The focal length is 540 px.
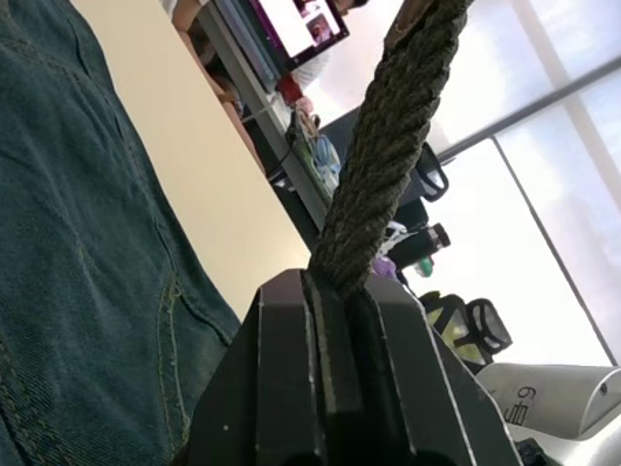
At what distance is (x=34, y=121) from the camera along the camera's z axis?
24.5cm

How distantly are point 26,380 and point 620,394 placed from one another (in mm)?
198

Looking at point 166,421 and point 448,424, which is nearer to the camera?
point 448,424

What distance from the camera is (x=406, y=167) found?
0.276 feet

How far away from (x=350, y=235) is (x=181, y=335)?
203 mm

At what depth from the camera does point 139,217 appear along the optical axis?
0.30 metres

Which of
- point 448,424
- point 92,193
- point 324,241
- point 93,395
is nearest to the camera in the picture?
point 448,424

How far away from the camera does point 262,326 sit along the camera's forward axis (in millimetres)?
70

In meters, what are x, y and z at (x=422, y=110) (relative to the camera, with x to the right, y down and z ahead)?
(0.017, -0.019, 0.084)

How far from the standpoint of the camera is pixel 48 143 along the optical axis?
248 millimetres

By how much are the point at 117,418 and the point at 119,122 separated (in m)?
0.20

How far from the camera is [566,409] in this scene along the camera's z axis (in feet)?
0.60

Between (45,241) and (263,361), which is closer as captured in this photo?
(263,361)

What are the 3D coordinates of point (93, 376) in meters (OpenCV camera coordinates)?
(-0.078, 0.051, 0.189)

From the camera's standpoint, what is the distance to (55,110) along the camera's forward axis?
263mm

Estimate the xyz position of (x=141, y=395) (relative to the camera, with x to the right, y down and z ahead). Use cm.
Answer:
(-6.6, 6.3, 20.5)

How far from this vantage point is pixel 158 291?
27.6 cm

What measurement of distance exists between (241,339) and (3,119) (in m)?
0.20

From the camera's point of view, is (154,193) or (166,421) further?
(154,193)

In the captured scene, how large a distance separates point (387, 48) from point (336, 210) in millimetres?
28

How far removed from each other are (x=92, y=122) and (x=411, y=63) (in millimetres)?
249

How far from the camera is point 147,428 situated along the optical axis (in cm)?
19.4

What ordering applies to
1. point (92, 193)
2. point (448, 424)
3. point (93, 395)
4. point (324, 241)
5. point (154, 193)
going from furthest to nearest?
1. point (154, 193)
2. point (92, 193)
3. point (93, 395)
4. point (324, 241)
5. point (448, 424)
